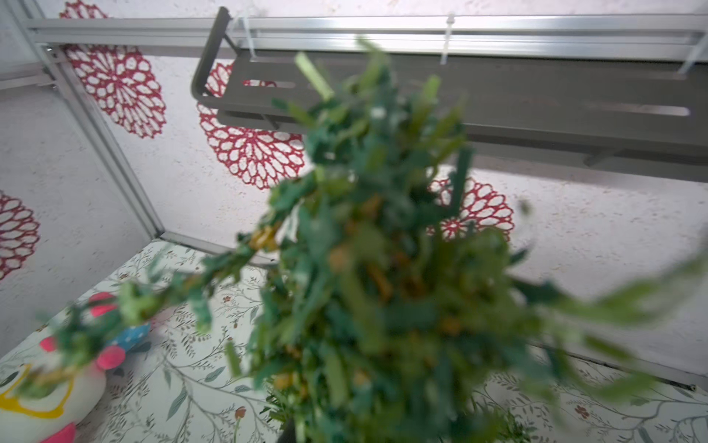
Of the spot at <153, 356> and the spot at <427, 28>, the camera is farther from the spot at <153, 356>.
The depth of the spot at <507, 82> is 9.4 inches.
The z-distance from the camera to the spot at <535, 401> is 14.2 inches.
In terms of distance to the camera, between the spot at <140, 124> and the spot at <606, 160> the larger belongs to the spot at <140, 124>.
